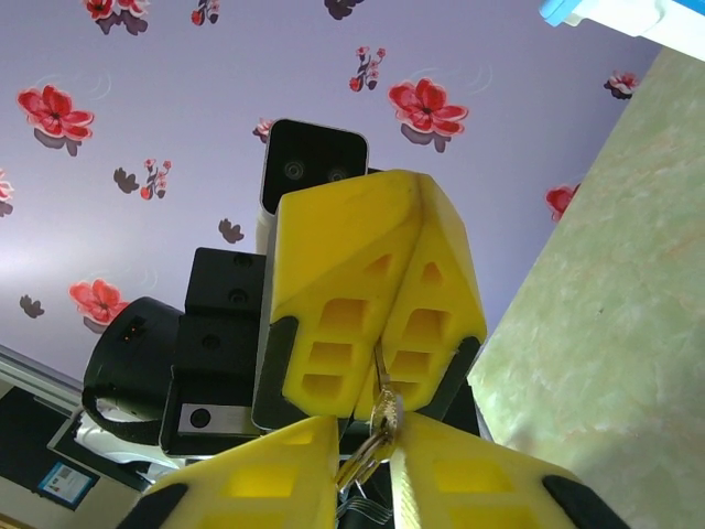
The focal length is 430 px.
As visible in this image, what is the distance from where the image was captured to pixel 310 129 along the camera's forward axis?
0.570 ft

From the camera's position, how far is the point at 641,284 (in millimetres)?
362

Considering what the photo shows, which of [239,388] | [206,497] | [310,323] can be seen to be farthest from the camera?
[239,388]

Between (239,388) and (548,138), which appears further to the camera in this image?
(548,138)

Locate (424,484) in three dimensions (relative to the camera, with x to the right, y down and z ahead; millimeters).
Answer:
(10, 32, 62)

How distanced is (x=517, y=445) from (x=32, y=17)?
87.4 cm

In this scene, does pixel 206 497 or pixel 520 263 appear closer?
pixel 206 497

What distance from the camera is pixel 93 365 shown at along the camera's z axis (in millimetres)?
197

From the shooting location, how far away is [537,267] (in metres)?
0.568

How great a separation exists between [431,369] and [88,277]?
755mm

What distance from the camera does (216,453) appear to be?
0.428ft

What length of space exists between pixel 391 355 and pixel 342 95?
59.3cm

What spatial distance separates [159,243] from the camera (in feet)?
2.240

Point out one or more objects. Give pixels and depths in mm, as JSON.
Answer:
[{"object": "key", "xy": [380, 376], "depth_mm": 97}, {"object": "padlock", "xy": [382, 421], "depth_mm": 88}]

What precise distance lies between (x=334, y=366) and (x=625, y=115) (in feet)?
1.918

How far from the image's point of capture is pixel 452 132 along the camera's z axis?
62.6 cm

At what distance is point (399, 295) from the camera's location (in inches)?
3.55

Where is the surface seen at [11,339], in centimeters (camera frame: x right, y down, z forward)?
(-59.9, 13.0, 73.8)
